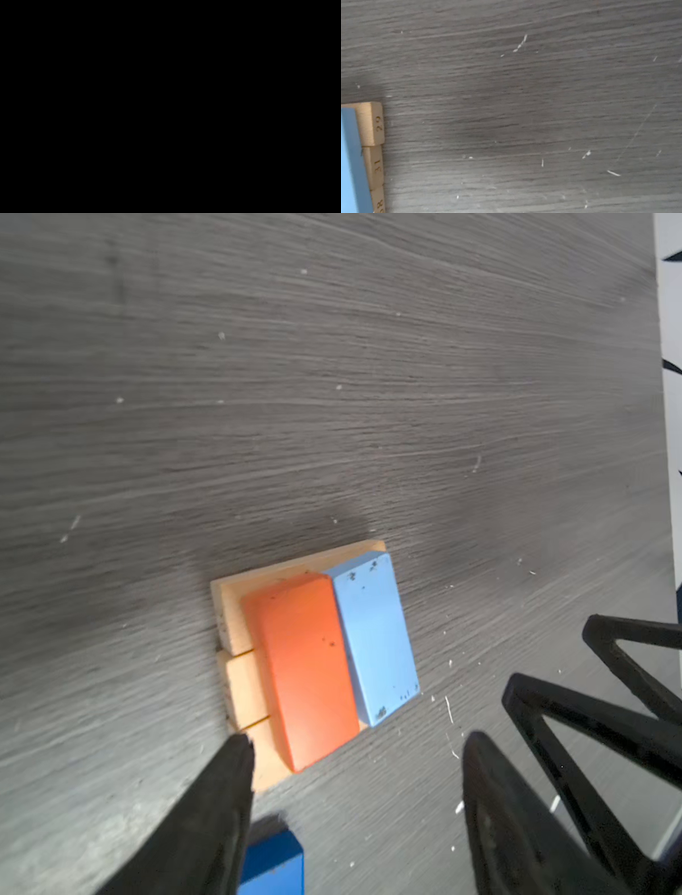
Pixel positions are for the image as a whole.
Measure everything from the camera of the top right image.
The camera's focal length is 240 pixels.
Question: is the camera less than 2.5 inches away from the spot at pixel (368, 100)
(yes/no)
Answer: no

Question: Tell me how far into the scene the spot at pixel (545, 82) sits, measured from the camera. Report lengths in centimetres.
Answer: about 15 centimetres

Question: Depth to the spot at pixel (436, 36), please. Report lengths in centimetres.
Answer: about 14 centimetres

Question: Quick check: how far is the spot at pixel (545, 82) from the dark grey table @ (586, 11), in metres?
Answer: about 0.04 metres

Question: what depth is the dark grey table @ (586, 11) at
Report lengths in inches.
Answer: about 6 inches

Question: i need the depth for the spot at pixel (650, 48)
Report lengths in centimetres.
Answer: about 15 centimetres

